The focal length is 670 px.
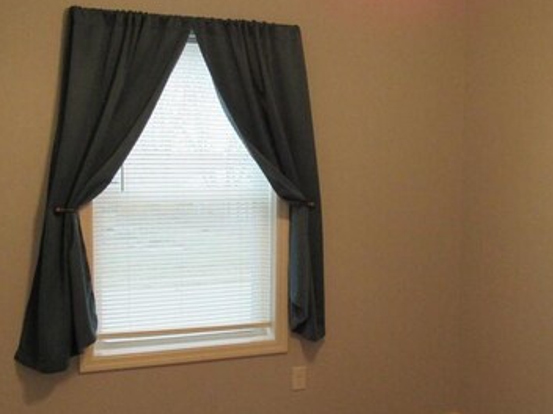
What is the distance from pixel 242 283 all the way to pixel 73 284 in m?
0.85

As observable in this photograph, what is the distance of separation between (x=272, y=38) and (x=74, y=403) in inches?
78.8

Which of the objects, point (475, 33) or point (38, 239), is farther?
point (475, 33)

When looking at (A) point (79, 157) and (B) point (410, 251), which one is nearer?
(A) point (79, 157)

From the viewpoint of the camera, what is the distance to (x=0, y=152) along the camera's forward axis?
3.06 meters

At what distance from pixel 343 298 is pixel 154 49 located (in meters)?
1.61

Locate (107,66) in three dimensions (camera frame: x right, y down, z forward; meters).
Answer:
(-0.76, -0.64, 3.12)

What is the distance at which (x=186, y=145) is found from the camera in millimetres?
3339

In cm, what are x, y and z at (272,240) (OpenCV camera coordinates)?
(-2, 18, 352)

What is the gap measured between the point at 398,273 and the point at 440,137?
812 mm

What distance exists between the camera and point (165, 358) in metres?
3.33

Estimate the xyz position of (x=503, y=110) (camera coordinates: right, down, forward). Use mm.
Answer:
(1201, -510, 3509)

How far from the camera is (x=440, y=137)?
3.79m

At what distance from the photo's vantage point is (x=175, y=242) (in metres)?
3.36

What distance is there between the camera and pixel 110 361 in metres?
3.25

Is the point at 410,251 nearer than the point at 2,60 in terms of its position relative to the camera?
No

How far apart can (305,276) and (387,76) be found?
1.18 meters

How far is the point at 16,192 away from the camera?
3090 mm

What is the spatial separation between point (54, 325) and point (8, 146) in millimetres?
823

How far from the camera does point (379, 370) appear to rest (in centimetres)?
375

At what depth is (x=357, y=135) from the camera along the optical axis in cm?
362
